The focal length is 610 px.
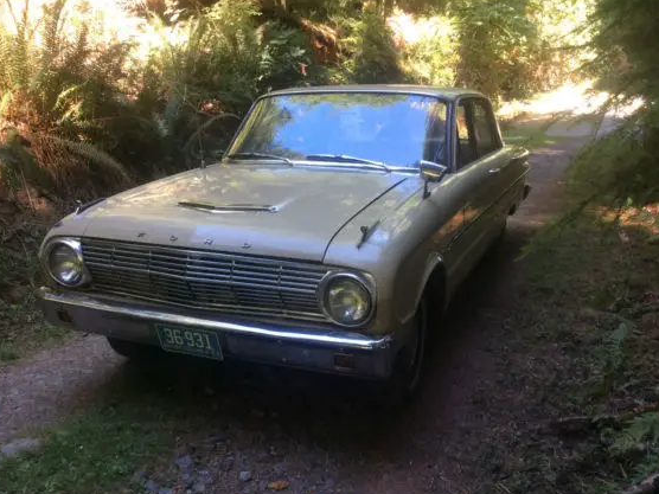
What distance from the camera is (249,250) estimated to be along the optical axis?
9.57 ft

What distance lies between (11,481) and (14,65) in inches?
187

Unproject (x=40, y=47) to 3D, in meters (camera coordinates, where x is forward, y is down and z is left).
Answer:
(6.33, -2.09, 3.04)

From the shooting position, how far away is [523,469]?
2.99 meters

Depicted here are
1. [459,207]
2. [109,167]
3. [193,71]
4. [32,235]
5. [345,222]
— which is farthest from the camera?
[193,71]

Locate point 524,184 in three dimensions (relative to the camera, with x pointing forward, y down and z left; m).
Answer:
(6.91, -0.70, -2.18)

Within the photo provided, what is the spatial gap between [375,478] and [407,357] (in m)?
0.66

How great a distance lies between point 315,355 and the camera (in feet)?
9.42

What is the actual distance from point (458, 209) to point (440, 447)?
1.51 m

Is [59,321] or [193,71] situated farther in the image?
[193,71]

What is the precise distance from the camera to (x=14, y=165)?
5832mm

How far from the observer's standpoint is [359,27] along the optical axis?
40.6 feet

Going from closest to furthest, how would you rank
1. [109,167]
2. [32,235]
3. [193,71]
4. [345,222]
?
[345,222] < [32,235] < [109,167] < [193,71]

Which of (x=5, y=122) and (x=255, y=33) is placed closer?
(x=5, y=122)

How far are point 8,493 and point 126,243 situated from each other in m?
1.29

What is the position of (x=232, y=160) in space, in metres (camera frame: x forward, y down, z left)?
(4.55, -0.65, 0.72)

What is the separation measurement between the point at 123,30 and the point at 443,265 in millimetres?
7579

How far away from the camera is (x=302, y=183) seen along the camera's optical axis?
149 inches

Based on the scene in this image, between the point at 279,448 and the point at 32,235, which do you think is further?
the point at 32,235

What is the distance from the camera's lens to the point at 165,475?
296 centimetres

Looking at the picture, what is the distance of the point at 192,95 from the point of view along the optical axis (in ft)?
27.0

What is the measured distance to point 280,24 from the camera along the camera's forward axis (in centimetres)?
1129

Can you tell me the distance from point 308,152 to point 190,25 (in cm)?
577
